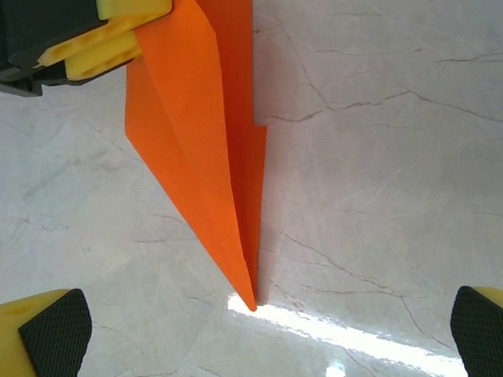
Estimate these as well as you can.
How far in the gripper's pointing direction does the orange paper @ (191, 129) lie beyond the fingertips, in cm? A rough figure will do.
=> Approximately 10 centimetres.
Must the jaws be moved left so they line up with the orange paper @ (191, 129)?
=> yes
